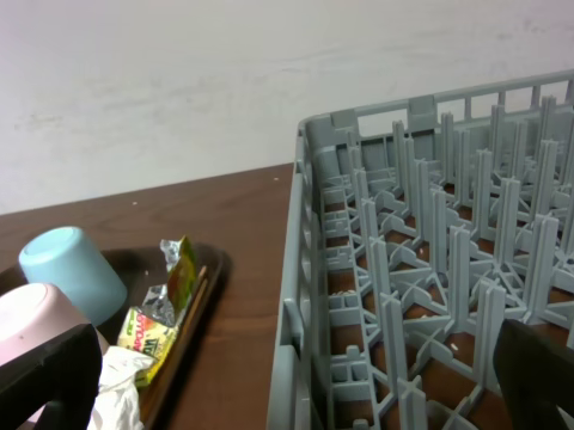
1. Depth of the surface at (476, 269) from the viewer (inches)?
12.6 in.
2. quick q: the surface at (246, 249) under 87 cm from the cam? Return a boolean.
True
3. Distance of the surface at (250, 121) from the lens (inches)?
23.0 in.
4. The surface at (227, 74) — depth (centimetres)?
55.2 cm.
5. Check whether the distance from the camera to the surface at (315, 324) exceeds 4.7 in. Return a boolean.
True
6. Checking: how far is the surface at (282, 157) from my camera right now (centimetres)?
61.0 cm.
